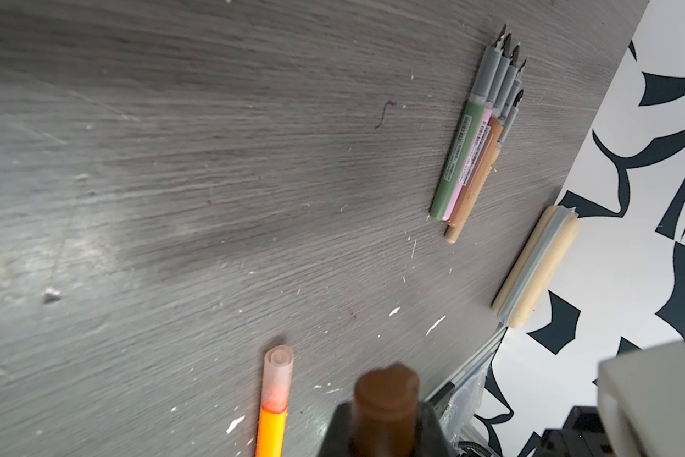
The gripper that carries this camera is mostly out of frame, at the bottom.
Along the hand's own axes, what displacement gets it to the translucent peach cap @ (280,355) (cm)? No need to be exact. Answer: 5 to the left, 7 down, 9 forward
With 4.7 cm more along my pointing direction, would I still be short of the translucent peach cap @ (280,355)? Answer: yes
